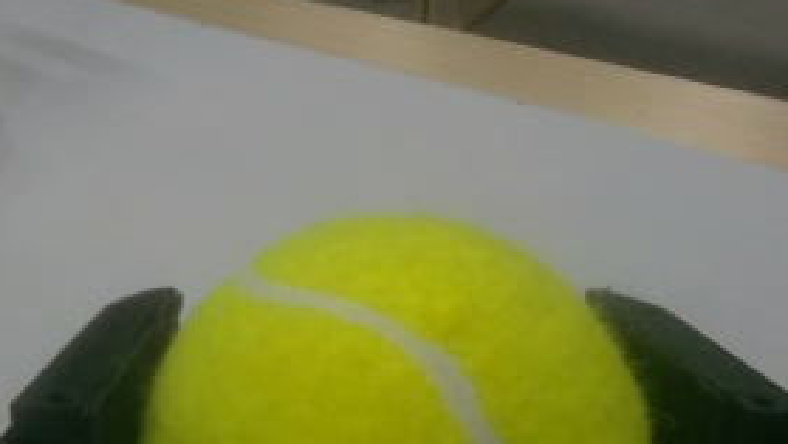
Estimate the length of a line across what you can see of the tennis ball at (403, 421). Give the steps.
True size ≈ 6.0 cm
Edges: (145, 421), (645, 421)
Apparent size = 645 − 145 = 500 px
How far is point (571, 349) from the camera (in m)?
0.071
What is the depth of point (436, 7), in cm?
158.7
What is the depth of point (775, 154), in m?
0.280
